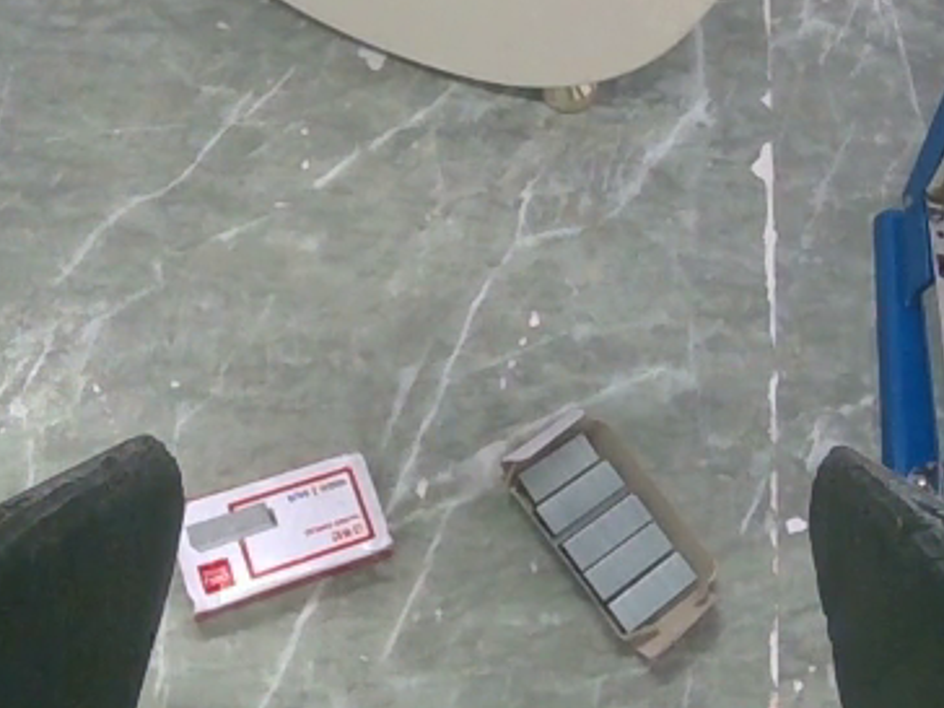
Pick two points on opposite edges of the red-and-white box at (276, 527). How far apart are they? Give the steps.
Actual span ≈ 3.7 cm
Endpoints: (261, 480), (295, 583)
Span in pixels = sqrt((295 - 261)^2 + (583 - 480)^2) = 108 px
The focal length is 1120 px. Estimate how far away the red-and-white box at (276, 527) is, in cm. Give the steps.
Depth = focal length * actual span / span in pixels = 1120 * 3.7 / 108 = 38.4 cm
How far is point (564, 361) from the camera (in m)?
0.439
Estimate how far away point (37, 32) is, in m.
0.447
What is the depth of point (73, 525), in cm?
11.5
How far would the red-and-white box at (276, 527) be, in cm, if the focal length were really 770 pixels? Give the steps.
Depth = focal length * actual span / span in pixels = 770 * 3.7 / 108 = 26.4 cm
